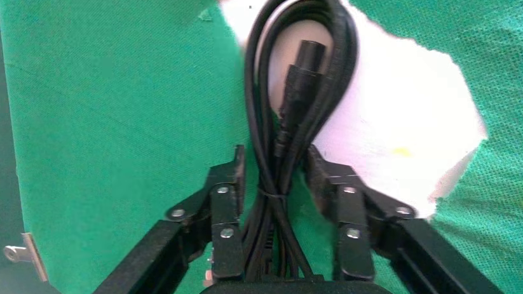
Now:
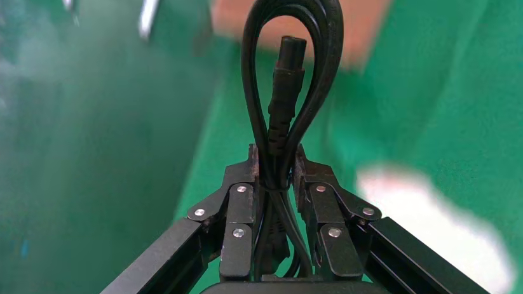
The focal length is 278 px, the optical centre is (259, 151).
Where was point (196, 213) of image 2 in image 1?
on the gripper
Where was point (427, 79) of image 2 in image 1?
out of view
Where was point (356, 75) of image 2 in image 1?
out of view
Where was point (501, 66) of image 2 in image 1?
out of view
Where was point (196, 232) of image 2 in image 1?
on the gripper
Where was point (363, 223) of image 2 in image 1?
on the gripper
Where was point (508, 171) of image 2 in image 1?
out of view
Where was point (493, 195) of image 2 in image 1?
out of view
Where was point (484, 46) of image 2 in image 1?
out of view
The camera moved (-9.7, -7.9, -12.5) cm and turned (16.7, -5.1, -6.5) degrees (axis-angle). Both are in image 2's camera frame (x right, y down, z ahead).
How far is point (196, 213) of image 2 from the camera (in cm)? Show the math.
In image 1: it moves with the camera, so can't triangulate
Depth ≈ 10.8 cm
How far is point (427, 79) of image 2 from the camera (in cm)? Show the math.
In image 1: out of view, so can't triangulate
Depth ≈ 26.8 cm
